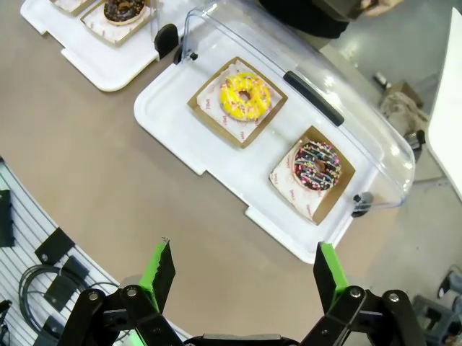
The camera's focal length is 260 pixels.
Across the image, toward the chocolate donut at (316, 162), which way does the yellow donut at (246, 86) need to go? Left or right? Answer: Right
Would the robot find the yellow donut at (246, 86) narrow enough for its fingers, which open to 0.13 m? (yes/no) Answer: Yes
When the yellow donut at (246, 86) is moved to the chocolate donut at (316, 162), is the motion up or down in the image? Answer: Down
